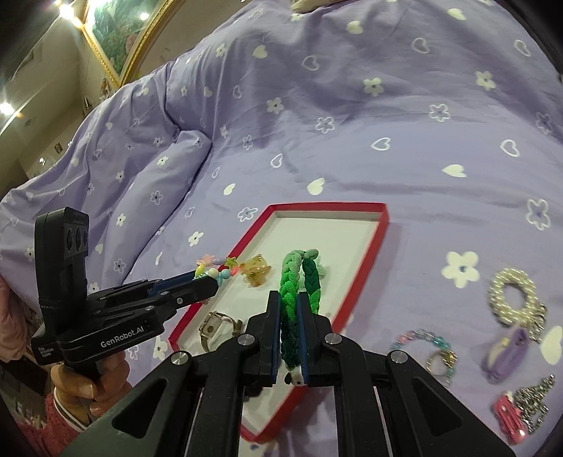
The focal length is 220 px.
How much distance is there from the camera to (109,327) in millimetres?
90

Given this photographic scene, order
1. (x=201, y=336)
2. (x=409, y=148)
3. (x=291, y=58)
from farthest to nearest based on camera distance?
(x=291, y=58)
(x=409, y=148)
(x=201, y=336)

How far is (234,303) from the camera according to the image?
0.288 metres

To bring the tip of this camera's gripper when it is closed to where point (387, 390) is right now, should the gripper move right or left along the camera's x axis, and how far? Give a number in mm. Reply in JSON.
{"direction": "right", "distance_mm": 34}

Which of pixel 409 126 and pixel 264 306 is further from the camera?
pixel 409 126

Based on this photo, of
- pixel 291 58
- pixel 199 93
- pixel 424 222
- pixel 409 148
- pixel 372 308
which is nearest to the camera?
pixel 372 308

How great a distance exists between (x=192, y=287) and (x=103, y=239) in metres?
0.665

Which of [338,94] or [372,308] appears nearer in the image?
[372,308]

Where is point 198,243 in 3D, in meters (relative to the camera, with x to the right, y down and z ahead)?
(-0.188, 0.004, 0.441)

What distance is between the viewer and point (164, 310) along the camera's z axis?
12.8cm

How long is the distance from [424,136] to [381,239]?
0.712 ft

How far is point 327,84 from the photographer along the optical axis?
1.190ft

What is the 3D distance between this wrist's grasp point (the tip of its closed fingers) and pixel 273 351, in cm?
5.8

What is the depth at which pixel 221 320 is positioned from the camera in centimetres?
27.4

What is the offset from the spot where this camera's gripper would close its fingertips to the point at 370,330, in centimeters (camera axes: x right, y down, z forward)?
(7.7, 4.6, 4.9)

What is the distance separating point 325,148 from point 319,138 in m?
0.036

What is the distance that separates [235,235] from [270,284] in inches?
5.81

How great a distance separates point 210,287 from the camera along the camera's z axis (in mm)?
184

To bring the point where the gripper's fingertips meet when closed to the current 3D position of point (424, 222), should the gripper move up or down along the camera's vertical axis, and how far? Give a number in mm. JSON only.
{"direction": "up", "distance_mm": 59}

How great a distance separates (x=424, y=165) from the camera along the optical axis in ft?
0.844

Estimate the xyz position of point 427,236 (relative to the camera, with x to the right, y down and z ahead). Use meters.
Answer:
(0.159, -0.005, 0.207)

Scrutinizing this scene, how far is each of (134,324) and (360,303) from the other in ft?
0.643

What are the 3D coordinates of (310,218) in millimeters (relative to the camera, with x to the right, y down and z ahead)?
(37, -35, 336)

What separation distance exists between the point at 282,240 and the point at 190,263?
206 mm

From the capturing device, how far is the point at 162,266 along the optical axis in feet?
1.504

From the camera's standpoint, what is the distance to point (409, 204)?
24.5cm

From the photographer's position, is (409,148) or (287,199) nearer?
(409,148)
